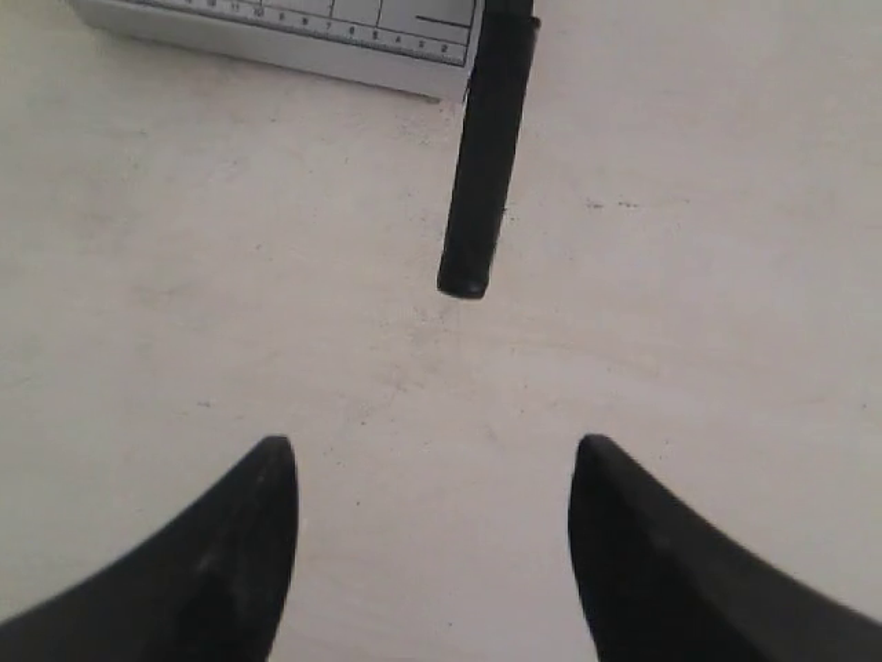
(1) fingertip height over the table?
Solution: The drop is 7.6 in.
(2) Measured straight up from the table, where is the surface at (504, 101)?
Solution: Its height is 3.2 in.
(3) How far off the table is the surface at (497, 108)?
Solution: It's 3.2 in up.
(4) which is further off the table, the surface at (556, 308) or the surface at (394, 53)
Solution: The surface at (394, 53) is higher.
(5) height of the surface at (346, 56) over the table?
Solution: It's 1.1 in up.
